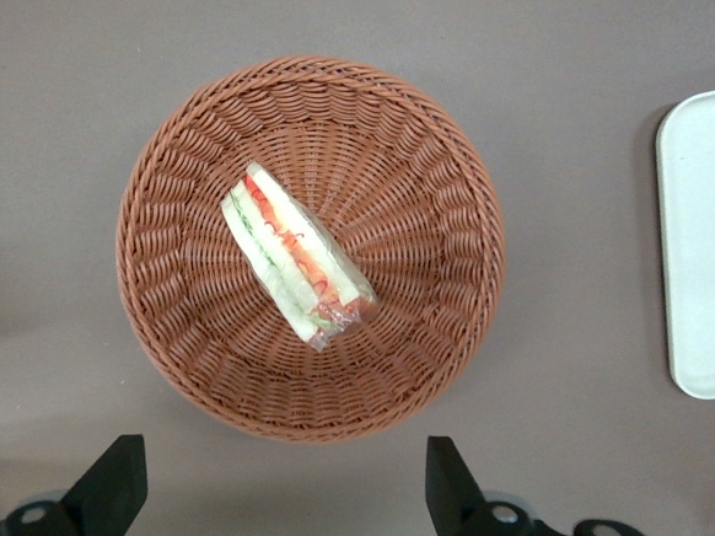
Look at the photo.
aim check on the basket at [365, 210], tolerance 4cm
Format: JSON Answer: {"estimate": false}
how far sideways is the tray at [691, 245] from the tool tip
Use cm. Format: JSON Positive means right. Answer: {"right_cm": 32.9}
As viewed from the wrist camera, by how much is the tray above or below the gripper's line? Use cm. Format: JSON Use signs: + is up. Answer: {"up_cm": 5.0}
